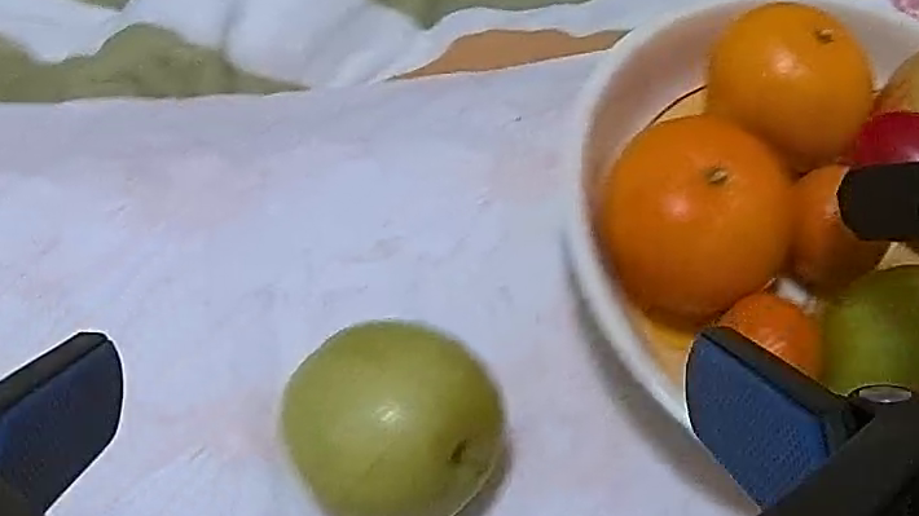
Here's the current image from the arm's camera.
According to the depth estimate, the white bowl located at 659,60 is 32.2 cm from the camera.
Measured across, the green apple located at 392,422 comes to 5.2 cm.
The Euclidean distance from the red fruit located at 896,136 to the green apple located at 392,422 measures 14.5 cm.
